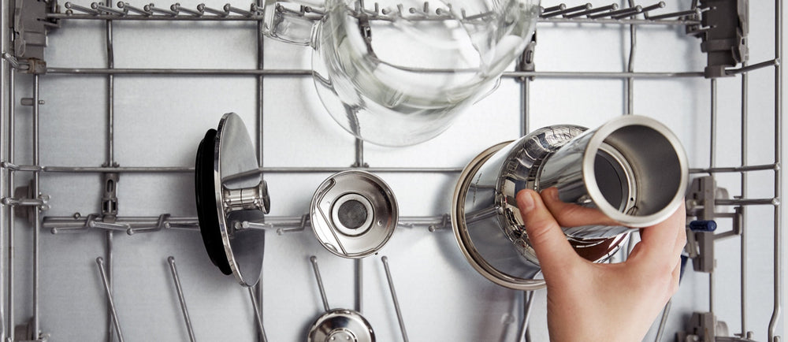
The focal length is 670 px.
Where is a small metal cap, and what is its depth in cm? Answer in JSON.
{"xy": [354, 213], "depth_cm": 49.0}
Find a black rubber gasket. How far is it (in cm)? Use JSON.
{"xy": [209, 203], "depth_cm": 42.3}
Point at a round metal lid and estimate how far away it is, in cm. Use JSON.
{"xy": [212, 204], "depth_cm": 42.2}
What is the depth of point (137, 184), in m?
0.49
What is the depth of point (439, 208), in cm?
50.3
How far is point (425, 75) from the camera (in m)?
0.29
